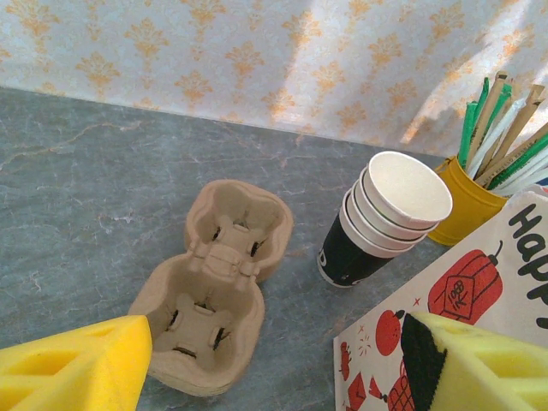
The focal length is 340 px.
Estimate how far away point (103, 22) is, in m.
0.455
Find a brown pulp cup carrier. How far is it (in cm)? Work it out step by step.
Location: (200, 300)
Endpoints: (165, 383), (262, 189)
Size in pixels = √((262 − 165)² + (383 − 189)²) = 217 px
True size ≈ 21.4 cm
Depth = focal length × true size / size in pixels = 340 × 21.4 / 217 = 33.5 cm
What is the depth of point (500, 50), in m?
0.554
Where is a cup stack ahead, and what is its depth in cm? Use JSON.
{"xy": [398, 200], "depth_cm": 30.0}
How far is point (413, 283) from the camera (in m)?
0.257
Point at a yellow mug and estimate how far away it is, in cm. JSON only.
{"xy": [476, 205], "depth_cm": 45.3}
